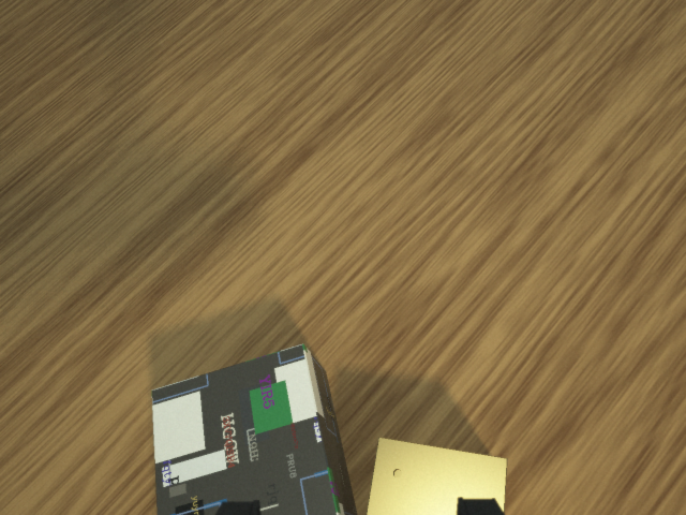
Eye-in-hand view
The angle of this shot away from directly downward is 31 deg.
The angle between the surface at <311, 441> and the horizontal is 0 deg.
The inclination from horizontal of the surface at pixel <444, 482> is 0 deg.
